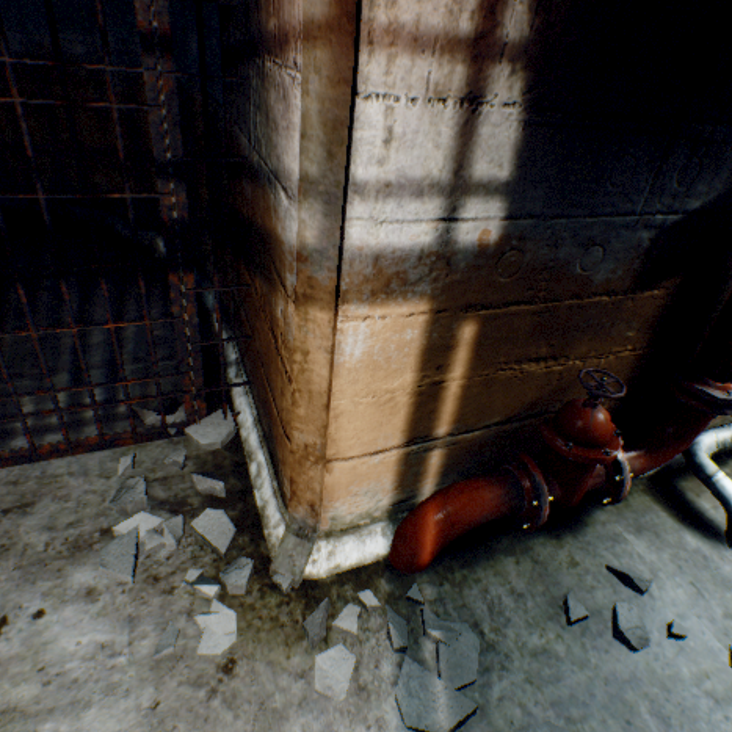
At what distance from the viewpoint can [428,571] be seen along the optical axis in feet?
7.71

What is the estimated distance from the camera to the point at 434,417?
2.06m

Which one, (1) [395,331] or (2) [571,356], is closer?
(1) [395,331]

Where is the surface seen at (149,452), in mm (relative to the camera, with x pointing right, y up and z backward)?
(-1150, -452, -2757)

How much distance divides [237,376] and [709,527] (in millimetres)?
2816

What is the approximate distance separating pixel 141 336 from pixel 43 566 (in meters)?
1.75

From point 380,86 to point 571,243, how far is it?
0.93 meters

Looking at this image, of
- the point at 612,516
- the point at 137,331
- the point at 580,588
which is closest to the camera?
the point at 580,588

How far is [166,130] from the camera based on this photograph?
193 centimetres

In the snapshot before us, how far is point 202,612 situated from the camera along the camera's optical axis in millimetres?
2082

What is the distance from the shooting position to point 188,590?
7.16 feet

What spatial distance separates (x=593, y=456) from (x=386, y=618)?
1123 mm

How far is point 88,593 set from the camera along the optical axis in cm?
214

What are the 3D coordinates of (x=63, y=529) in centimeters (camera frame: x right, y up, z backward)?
(-135, -72, -235)

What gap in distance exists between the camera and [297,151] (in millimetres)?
1398

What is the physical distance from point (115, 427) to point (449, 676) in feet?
6.94

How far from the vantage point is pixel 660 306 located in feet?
7.15

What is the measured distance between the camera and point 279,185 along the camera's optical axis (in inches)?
63.7

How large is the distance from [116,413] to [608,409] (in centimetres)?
271

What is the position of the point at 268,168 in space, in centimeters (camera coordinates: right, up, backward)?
(-34, 70, -174)

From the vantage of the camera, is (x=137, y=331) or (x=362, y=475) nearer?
(x=362, y=475)

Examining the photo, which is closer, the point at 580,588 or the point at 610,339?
the point at 610,339

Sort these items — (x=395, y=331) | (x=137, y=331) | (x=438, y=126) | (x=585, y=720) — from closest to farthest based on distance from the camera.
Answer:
(x=438, y=126), (x=395, y=331), (x=585, y=720), (x=137, y=331)
